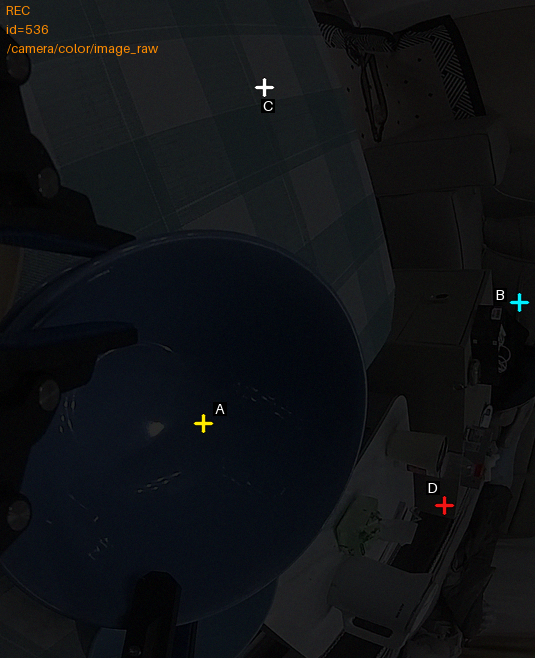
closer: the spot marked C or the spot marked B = The spot marked C.
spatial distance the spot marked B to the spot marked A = 66.7 inches.
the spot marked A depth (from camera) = 8.1 inches.
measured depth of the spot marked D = 44.5 inches.
